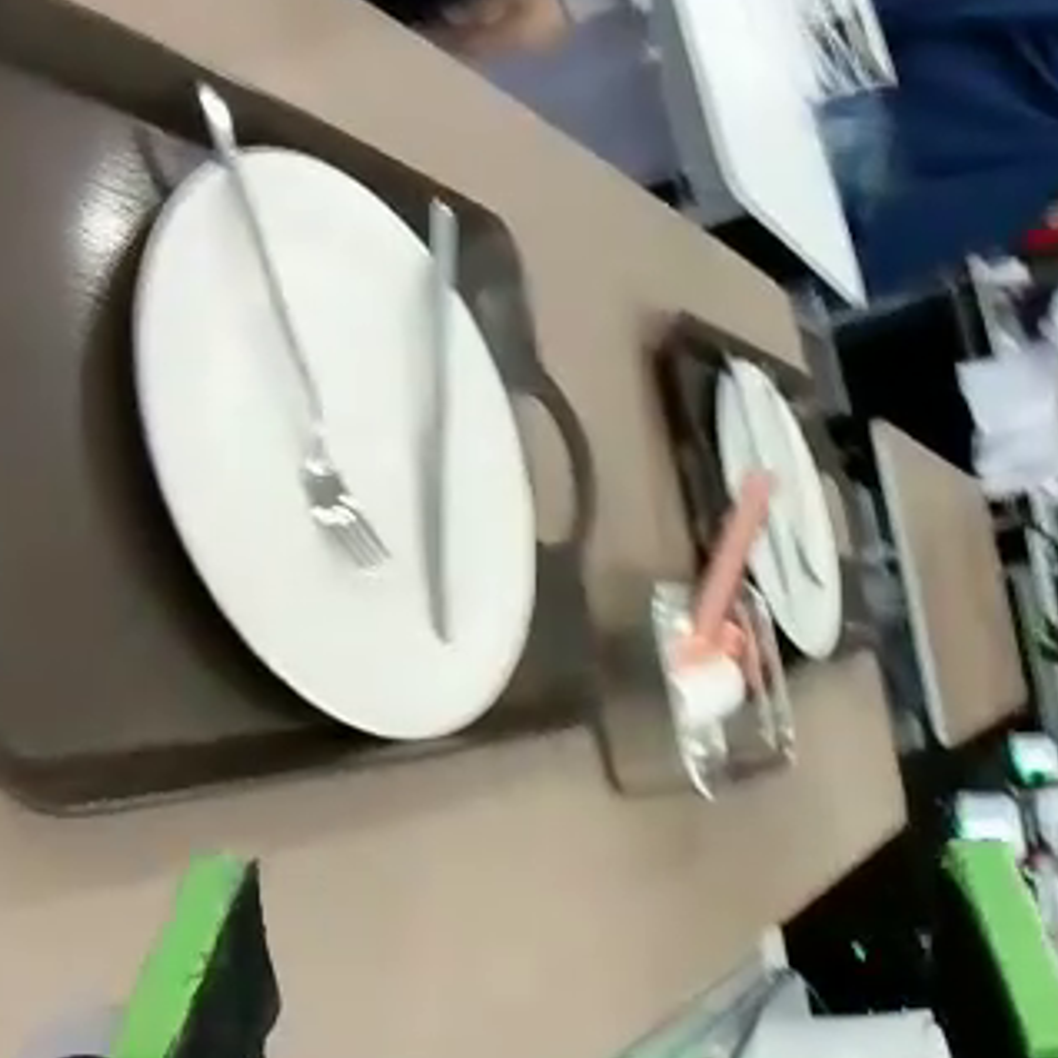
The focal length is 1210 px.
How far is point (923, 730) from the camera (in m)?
2.102
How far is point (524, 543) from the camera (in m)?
0.608
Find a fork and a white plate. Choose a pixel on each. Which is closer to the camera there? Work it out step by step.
Fork: at (334, 507), depth ≈ 49.1 cm
White plate: at (806, 607), depth ≈ 103.6 cm
Comparison: 49.1 < 103.6
Closer to the camera: fork
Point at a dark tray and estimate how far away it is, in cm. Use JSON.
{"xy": [111, 690], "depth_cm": 38.0}
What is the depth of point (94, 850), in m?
0.359
